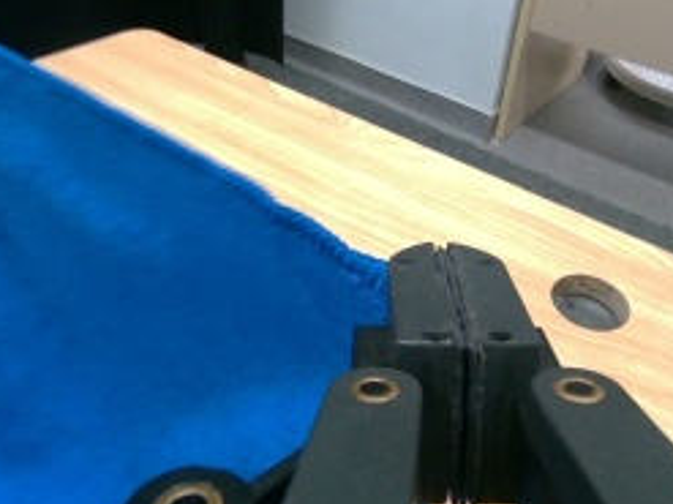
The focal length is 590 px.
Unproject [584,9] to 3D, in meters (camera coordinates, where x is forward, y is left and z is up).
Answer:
(1.320, -0.573, 0.561)

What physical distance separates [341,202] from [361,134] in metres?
0.100

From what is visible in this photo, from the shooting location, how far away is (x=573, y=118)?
173.0 centimetres

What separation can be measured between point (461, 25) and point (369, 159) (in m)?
1.197

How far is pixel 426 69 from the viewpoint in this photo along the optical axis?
1.665m

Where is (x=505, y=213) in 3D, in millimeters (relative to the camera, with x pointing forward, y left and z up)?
(431, -126, 28)

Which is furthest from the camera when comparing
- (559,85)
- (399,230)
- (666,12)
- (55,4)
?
(559,85)

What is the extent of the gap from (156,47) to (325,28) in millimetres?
1311

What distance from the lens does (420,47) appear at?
1.640 meters

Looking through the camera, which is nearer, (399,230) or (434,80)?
(399,230)

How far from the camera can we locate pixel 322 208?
0.430m

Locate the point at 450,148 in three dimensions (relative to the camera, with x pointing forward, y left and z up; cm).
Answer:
(158.5, -31.2, 28.0)

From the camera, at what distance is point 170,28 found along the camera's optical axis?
5.746ft

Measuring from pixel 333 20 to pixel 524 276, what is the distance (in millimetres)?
1595

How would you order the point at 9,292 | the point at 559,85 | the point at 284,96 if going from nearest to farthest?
1. the point at 9,292
2. the point at 284,96
3. the point at 559,85

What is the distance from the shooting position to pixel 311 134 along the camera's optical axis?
0.508m

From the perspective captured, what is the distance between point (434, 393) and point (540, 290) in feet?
1.038

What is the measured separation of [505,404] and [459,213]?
36.3 centimetres

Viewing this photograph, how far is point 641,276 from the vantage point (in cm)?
38.1

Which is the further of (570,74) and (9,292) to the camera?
(570,74)

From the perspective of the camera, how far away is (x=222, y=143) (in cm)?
49.4

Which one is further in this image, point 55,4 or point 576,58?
point 576,58

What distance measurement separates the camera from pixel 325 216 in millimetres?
422
